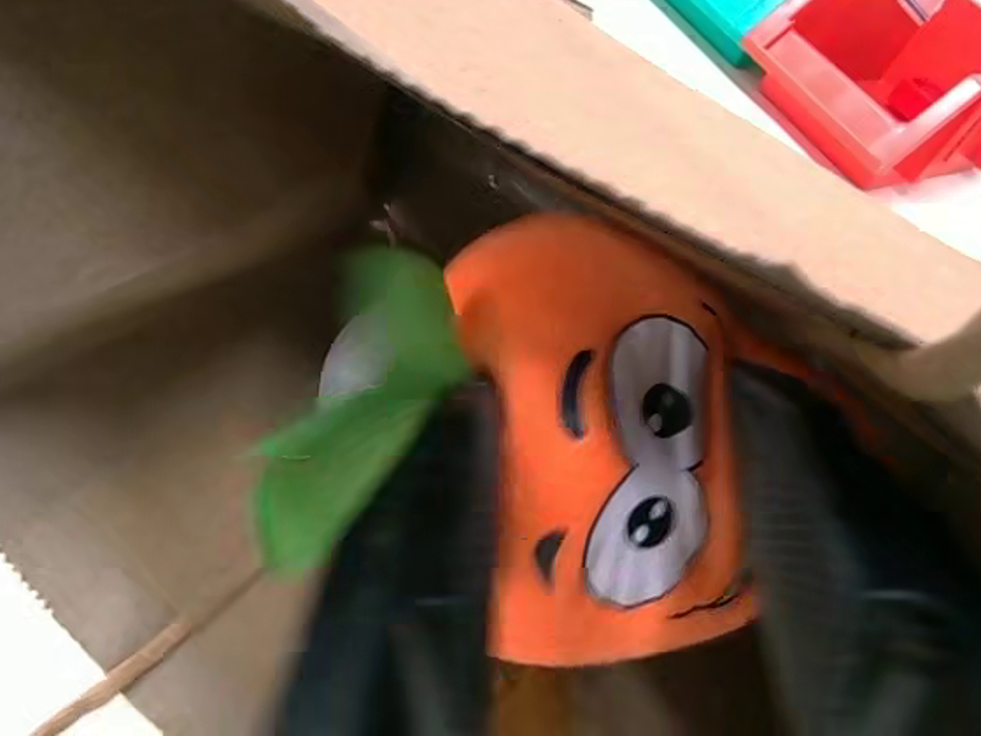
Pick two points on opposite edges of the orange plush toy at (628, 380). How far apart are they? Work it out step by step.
Physical size ≈ 6.3 cm
Edge pixels: (610, 231), (661, 652)
Apparent size = √((661 - 610)² + (652 - 231)²) = 424 px
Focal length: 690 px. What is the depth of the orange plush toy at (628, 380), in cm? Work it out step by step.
Depth = focal length × physical size / apparent size = 690 × 6.3 / 424 = 10.3 cm
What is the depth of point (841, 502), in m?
0.065
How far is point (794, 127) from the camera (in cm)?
39.6
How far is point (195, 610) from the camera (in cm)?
14.8
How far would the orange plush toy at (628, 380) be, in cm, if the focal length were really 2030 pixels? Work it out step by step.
Depth = focal length × physical size / apparent size = 2030 × 6.3 / 424 = 30.2 cm
